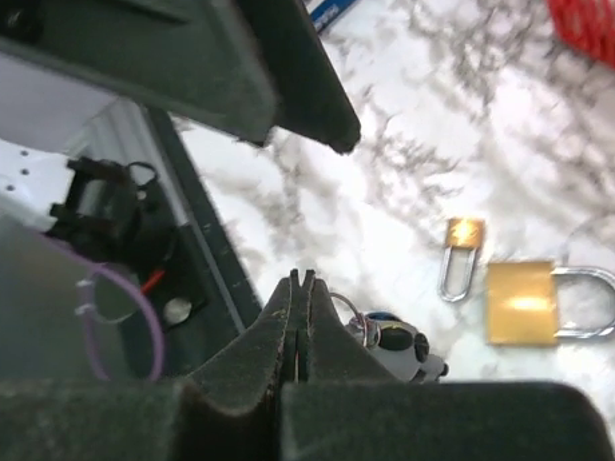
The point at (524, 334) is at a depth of 38.5 centimetres.
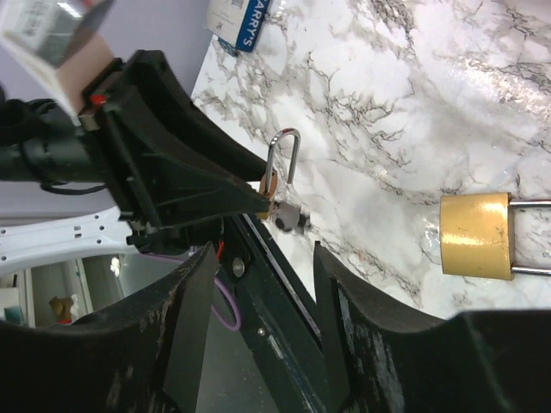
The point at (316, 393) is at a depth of 41.0 centimetres.
